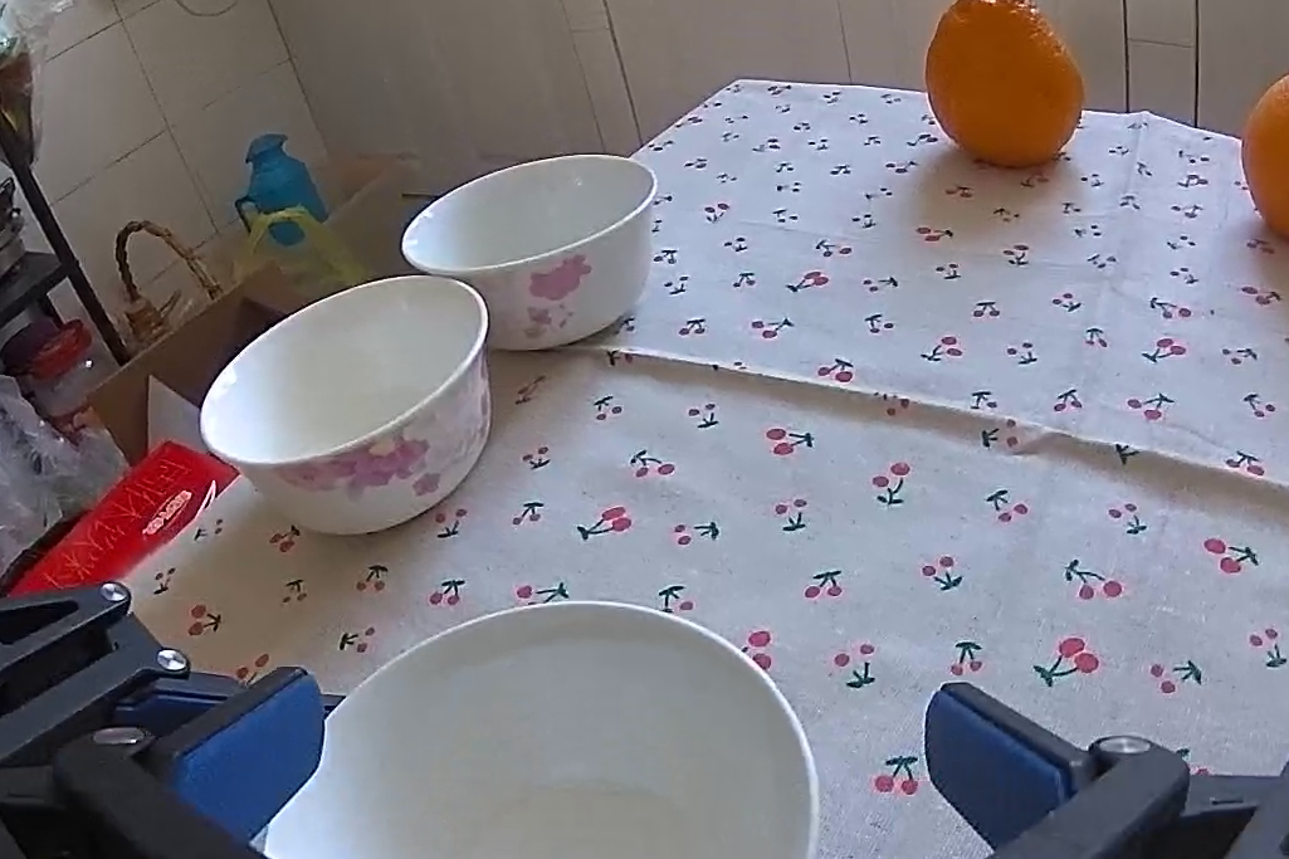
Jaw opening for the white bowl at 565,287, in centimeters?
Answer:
8.4
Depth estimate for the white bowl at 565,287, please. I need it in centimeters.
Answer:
35.3
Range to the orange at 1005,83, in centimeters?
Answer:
39.6
